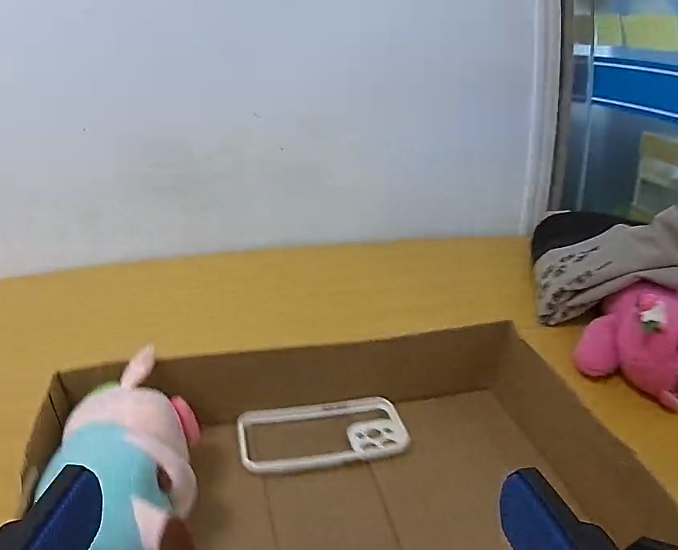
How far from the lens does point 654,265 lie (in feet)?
1.916

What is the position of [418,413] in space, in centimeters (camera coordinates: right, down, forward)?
(8.0, 13.7, 47.2)

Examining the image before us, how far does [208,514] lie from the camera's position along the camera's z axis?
0.337m

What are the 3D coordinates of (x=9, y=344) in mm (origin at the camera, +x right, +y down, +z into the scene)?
(-461, 87, 574)

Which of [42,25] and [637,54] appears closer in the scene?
[42,25]

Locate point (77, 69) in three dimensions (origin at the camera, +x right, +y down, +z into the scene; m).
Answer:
(-0.438, -0.367, 0.710)

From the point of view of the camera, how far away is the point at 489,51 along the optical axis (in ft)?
2.998

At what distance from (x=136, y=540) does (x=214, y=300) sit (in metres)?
0.504

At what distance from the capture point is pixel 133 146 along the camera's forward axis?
2.596 feet

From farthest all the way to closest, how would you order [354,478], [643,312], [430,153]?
[430,153]
[643,312]
[354,478]

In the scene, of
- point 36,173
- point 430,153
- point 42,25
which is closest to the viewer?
point 42,25

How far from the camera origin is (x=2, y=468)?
0.361 metres

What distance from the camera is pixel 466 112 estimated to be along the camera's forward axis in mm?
950

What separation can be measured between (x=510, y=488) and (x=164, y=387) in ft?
1.202

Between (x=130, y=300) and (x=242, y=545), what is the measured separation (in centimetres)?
49.8

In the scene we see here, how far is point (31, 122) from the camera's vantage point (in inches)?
28.11

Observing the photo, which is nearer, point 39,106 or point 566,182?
point 39,106

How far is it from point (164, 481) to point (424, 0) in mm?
911

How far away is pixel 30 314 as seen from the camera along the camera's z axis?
66.0 centimetres

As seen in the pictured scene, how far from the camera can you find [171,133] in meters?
0.804

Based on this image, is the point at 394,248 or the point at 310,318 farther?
the point at 394,248

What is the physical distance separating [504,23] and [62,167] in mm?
908

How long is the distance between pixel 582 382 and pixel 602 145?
0.677 m
